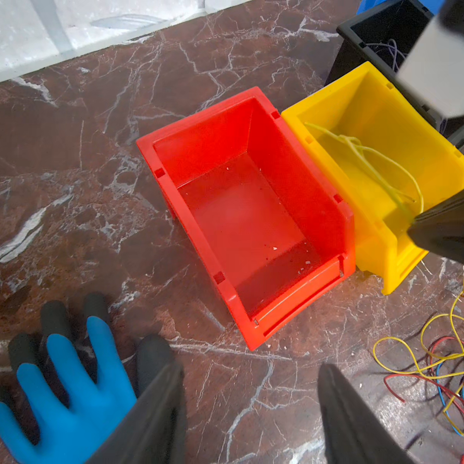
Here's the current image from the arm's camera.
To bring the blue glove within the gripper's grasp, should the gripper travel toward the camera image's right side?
no
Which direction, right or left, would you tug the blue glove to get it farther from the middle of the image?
left
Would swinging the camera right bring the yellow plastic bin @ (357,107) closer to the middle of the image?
yes
